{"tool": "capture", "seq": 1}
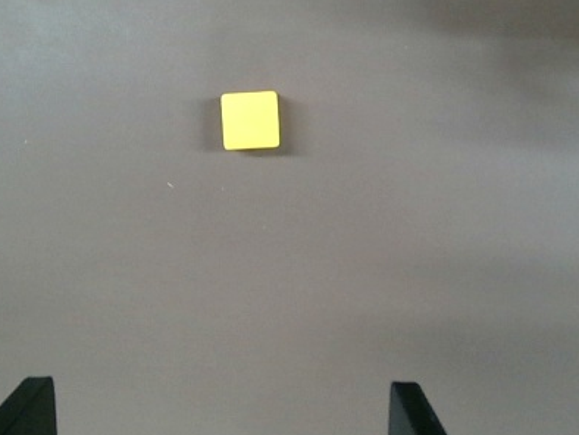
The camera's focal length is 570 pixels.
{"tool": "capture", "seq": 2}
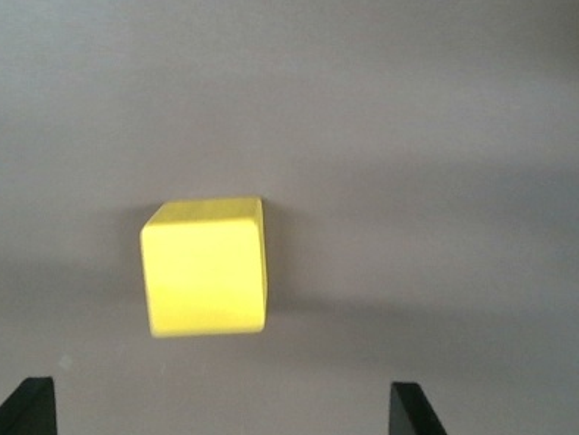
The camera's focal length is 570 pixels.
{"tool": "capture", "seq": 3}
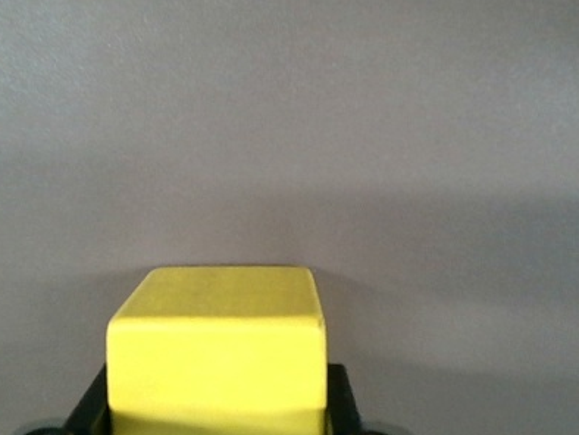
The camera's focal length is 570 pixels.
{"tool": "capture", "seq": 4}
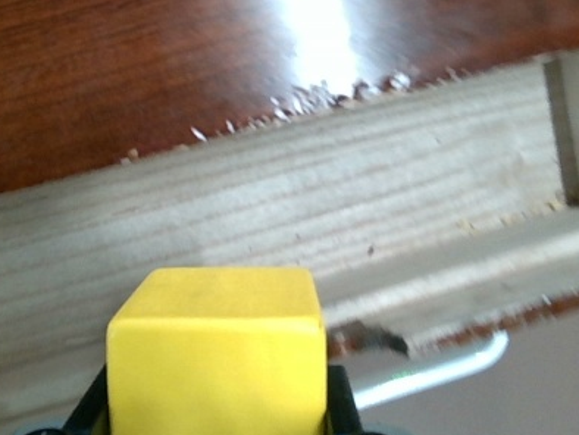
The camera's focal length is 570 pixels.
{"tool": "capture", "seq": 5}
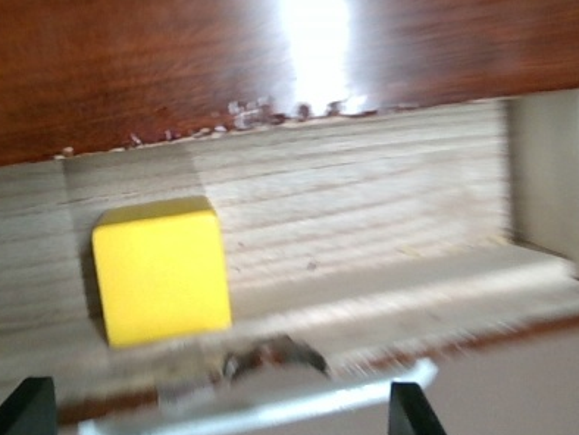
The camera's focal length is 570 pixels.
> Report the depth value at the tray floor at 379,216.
294 millimeters
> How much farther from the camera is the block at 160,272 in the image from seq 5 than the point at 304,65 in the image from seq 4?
51 millimeters
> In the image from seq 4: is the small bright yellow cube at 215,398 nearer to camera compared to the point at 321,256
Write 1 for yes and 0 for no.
1
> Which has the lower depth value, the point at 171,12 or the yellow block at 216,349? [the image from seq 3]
The yellow block at 216,349
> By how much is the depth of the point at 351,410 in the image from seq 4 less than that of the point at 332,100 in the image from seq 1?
414 millimeters
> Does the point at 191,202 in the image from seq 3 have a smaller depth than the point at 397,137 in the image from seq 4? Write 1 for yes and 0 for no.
1
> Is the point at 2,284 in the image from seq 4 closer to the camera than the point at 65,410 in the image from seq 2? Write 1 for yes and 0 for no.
1
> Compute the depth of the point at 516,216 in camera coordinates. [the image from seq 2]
286 millimeters
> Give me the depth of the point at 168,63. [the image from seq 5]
178 millimeters
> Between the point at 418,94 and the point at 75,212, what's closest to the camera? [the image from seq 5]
The point at 418,94
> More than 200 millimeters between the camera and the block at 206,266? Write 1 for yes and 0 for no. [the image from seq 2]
1
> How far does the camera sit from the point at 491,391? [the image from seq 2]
309 millimeters
